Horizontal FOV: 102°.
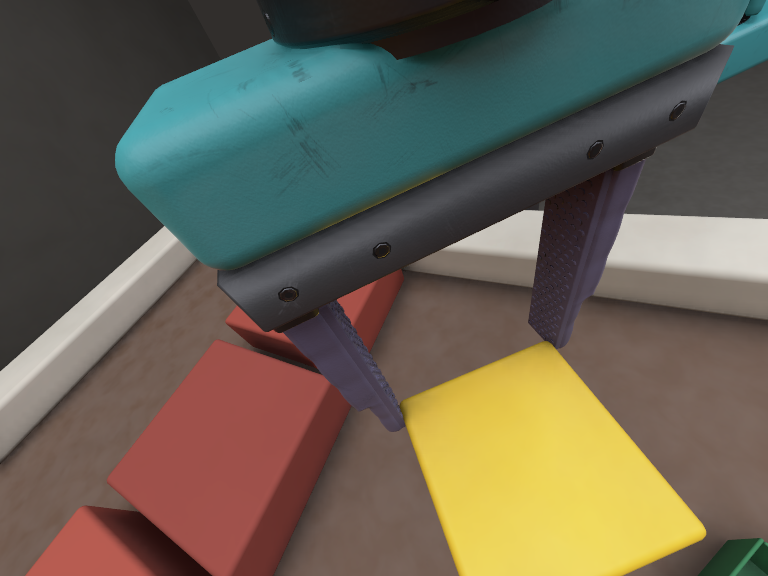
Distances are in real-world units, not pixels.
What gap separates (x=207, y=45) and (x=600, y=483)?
13.749 feet

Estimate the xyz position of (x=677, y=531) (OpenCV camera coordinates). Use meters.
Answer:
(0.115, 0.095, 0.122)

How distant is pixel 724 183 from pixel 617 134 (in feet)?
7.435

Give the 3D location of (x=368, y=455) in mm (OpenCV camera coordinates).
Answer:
(-23, 247, 461)

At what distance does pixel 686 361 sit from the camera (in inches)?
16.89

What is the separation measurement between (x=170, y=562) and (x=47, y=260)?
9.647ft

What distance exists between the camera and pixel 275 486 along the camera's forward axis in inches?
14.79

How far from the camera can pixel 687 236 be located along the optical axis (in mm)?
448

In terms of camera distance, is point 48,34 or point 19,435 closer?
point 19,435

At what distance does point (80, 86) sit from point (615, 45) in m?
3.496

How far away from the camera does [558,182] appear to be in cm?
8.0

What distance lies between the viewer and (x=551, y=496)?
138 millimetres

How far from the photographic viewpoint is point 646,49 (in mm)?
63

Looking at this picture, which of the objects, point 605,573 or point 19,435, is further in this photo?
point 19,435

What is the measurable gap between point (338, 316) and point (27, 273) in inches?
128.45

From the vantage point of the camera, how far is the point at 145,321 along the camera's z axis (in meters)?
0.812

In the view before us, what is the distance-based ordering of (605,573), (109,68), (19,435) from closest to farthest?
(605,573)
(19,435)
(109,68)

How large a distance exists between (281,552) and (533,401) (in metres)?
0.425

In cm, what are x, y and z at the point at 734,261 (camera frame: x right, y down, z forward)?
(45.6, -3.4, 40.7)

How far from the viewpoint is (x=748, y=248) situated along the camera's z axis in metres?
0.413

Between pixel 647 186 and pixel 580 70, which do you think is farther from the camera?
pixel 647 186

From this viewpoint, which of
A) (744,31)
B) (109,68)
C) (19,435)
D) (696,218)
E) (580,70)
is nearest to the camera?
(580,70)

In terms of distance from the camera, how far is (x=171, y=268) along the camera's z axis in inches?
34.08
